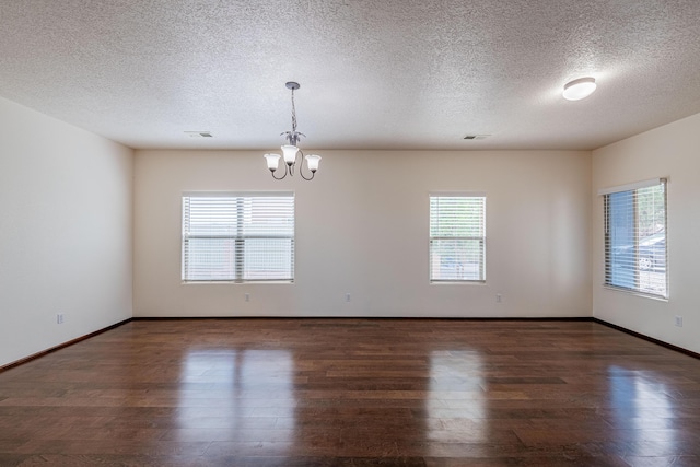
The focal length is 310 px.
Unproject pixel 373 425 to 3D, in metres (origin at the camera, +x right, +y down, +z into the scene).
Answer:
(0.16, 1.31, 2.11)

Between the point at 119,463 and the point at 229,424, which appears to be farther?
the point at 229,424

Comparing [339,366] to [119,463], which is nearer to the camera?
[119,463]

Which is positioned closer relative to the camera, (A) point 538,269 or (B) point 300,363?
(B) point 300,363

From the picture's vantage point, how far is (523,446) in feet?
6.29

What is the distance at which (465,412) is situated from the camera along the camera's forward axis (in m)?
2.28

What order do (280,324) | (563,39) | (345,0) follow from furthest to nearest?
(280,324), (563,39), (345,0)

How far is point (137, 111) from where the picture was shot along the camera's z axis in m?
3.31

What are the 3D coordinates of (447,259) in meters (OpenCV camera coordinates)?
(1.54, 0.41, 4.88)

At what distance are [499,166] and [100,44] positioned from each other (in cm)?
489

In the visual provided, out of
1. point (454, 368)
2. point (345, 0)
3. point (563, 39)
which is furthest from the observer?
point (454, 368)

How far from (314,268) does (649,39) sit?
165 inches

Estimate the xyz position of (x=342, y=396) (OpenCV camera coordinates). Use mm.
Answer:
(-57, 1312, 2498)

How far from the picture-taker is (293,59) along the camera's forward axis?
232 cm

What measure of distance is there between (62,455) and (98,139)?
3.85 m

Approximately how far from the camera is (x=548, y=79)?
261 cm

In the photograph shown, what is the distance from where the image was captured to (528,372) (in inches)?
116

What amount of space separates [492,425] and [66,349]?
4.47 meters

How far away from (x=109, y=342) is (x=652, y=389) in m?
5.61

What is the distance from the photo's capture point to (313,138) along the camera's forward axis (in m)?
4.25

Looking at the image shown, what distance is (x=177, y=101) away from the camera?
306cm

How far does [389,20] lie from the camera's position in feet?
6.29

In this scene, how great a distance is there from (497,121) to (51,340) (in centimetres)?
566
